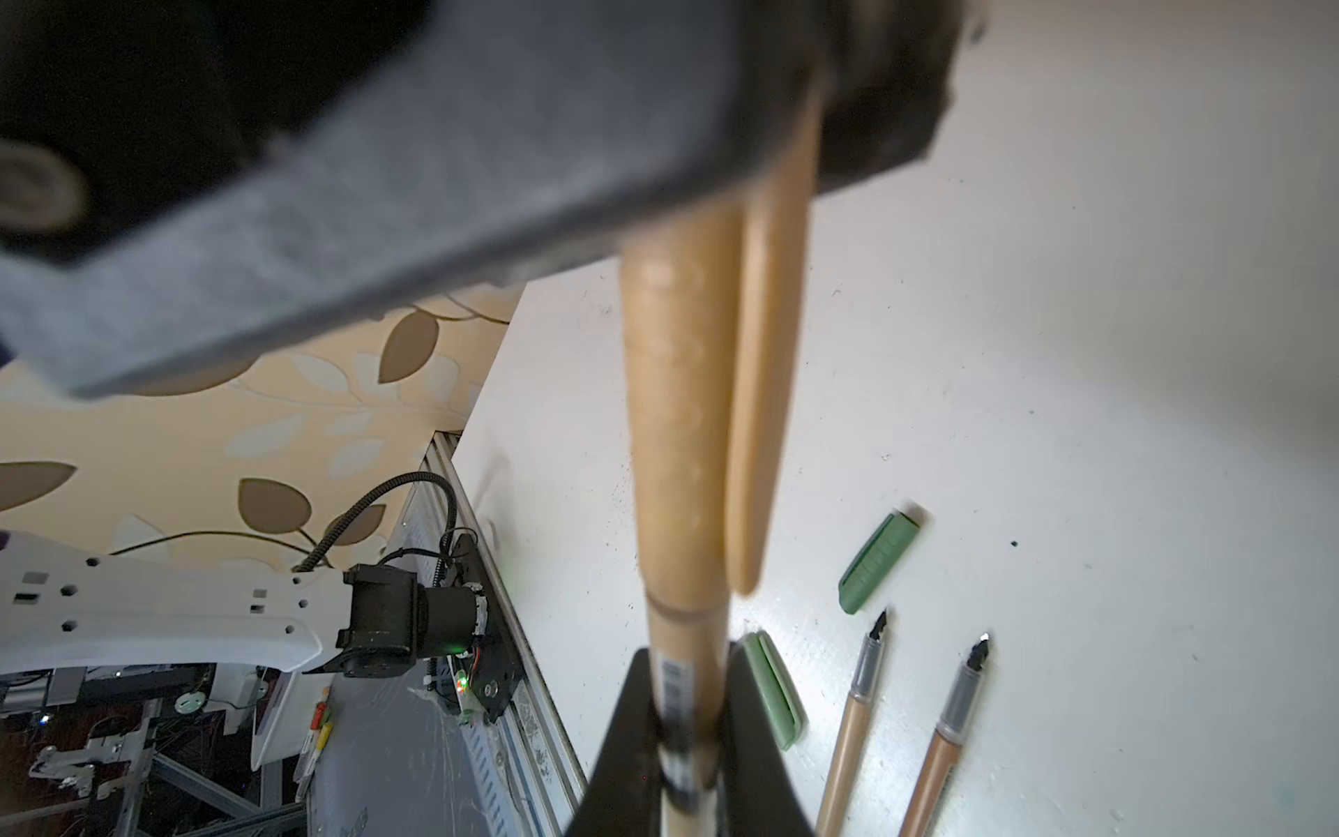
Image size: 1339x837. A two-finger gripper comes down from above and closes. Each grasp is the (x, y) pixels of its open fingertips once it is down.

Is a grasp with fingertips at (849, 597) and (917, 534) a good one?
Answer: No

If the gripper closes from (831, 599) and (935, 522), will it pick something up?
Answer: Yes

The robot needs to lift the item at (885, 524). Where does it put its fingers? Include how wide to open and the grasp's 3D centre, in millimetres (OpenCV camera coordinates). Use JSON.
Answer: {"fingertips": [[831, 628], [928, 492]], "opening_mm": 89, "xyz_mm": [104, 80, 254]}

